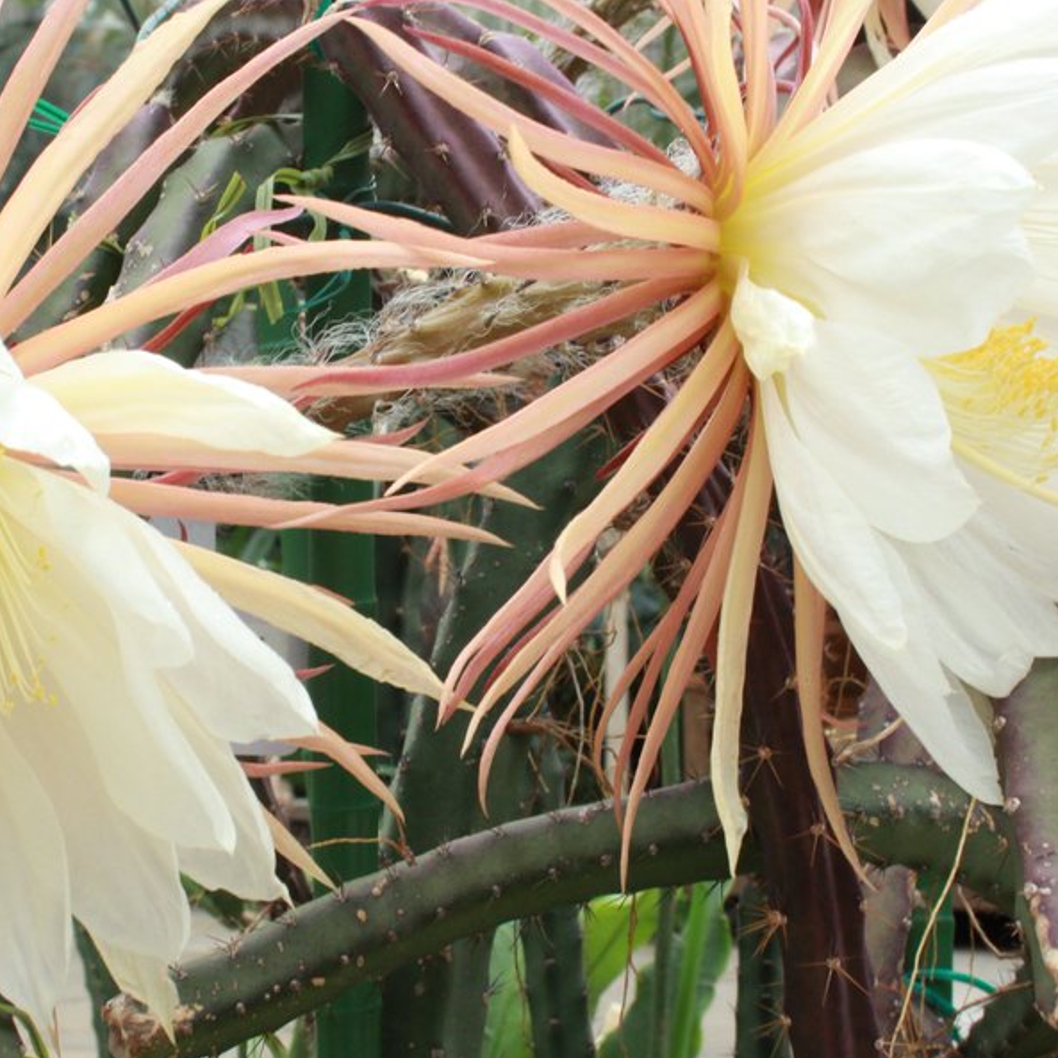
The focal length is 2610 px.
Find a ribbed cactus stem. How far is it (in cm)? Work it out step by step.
Location: (416, 917)
Edge pixels: (107, 1039), (710, 803)
Size in the image = √((710 − 107)² + (1039 − 803)²) = 648 px
True size ≈ 17.2 cm
Distance from the camera = focal length × true size / size in the image = 2610 × 17.2 / 648 = 69.3 cm
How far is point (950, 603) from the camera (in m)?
0.574
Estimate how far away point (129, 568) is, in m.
0.489
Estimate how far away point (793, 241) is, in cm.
54.1
